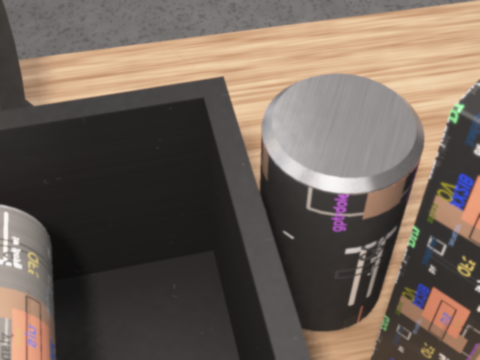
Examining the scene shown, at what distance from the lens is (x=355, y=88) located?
0.296 meters

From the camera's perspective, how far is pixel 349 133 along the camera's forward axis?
0.280 metres

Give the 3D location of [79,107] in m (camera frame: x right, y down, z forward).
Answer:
(-0.066, -0.030, 0.293)

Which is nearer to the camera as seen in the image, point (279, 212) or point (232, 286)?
point (279, 212)

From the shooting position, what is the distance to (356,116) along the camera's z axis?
0.938ft

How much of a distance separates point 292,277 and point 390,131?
8.6 cm

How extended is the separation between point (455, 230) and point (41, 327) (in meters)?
0.149

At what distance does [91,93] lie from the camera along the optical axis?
1.541ft

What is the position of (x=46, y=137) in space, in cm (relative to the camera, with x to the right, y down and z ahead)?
(-8.1, -1.8, 29.4)

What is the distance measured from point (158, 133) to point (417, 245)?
0.393ft

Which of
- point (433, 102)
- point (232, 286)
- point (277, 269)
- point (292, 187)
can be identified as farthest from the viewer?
point (433, 102)

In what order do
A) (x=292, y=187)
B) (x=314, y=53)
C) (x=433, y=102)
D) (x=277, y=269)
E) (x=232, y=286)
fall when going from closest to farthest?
(x=277, y=269), (x=292, y=187), (x=232, y=286), (x=433, y=102), (x=314, y=53)

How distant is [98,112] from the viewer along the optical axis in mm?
291

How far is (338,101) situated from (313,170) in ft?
0.129

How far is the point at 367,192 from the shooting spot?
10.51 inches

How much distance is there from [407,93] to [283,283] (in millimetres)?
265

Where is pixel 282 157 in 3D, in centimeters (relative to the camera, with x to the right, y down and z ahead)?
(1.6, -0.9, 27.5)

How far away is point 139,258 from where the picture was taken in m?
0.377

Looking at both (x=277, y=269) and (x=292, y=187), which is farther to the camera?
(x=292, y=187)

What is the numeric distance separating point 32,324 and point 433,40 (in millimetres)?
363

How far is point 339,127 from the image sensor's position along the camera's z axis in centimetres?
28.2

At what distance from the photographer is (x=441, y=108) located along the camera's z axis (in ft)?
1.507
